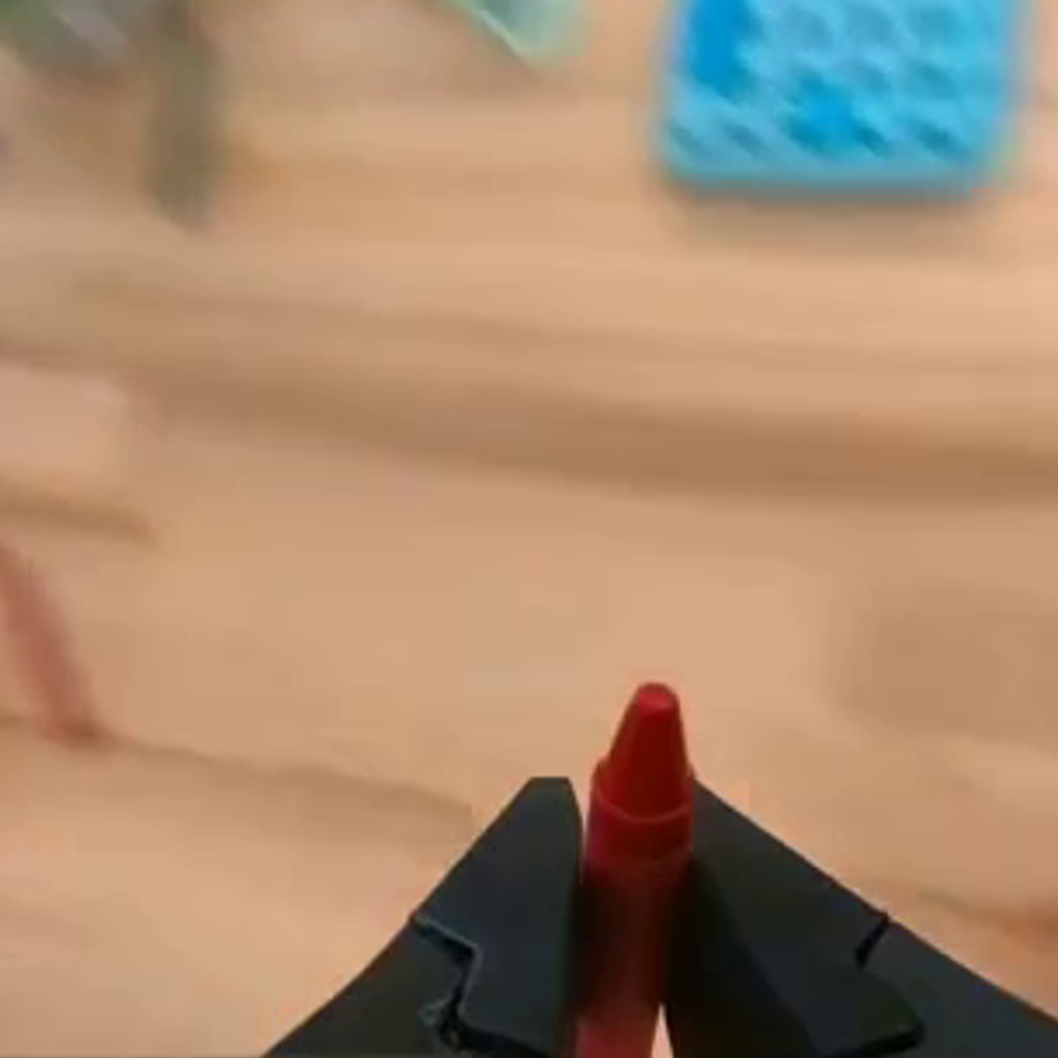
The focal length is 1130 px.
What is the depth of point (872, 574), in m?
0.35
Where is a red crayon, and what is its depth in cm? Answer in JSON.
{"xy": [640, 785], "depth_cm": 8.7}
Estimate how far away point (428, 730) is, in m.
0.38
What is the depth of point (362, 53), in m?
0.44
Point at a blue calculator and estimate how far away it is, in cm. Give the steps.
Pixel: (830, 91)
Edges: (667, 97), (1011, 97)
Size in pixels = 1011 - 667 = 344 px
Real size ≈ 10.7 cm
Distance = focal length * real size / size in pixels = 1130 * 10.7 / 344 = 35.1 cm
